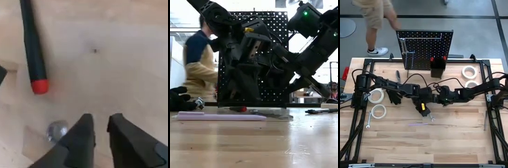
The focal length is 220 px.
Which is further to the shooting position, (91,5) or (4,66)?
(4,66)

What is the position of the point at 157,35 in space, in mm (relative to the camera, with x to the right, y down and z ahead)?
(44, -29, 134)

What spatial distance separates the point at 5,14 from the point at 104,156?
0.174 meters

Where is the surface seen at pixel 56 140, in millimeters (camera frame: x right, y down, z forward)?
(-24, 48, 191)

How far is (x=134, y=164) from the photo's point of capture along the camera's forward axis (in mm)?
70

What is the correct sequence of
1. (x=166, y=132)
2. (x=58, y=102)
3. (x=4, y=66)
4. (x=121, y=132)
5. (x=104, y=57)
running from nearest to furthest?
(x=121, y=132) → (x=166, y=132) → (x=104, y=57) → (x=58, y=102) → (x=4, y=66)

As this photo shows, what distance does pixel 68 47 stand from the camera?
17.9 centimetres

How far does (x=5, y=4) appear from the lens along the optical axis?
0.764 ft

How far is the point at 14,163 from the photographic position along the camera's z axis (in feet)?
0.756

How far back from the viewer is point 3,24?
237mm

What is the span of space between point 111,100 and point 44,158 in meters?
0.098

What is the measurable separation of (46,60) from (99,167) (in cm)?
9.8

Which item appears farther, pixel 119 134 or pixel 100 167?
pixel 100 167

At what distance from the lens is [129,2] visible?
0.475ft

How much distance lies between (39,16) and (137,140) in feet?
0.522

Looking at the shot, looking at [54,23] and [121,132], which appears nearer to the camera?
[121,132]

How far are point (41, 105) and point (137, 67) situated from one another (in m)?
0.098

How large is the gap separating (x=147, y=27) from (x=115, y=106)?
0.056 metres

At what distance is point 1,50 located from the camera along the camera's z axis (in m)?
0.240

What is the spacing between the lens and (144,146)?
0.071 metres

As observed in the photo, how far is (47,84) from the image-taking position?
0.189 m

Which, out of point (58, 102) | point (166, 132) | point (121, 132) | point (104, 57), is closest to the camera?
point (121, 132)

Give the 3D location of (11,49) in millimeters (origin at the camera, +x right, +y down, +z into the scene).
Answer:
(-73, -35, 227)
